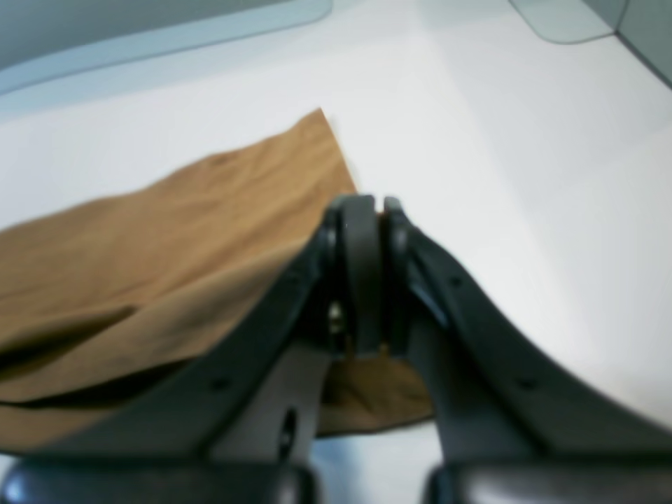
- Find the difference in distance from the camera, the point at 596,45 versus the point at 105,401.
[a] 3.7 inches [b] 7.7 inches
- a
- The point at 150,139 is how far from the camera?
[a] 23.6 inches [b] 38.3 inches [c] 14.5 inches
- c
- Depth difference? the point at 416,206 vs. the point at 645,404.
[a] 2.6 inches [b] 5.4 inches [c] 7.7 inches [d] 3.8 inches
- d
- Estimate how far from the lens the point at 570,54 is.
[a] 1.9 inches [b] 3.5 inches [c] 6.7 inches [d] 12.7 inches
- d
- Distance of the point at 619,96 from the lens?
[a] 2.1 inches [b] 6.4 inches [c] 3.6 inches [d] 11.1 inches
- d
